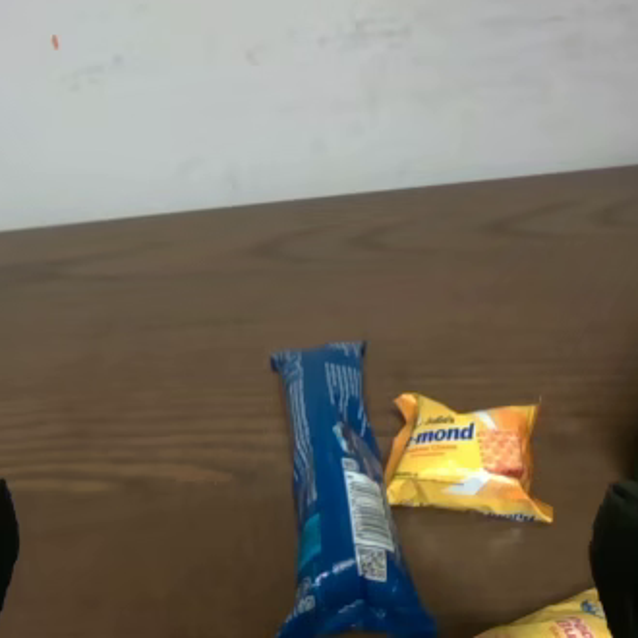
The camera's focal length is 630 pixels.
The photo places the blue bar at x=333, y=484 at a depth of 26 cm.
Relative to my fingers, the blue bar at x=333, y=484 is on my right.
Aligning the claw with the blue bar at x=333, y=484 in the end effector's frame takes 1 cm right and 11 cm down.
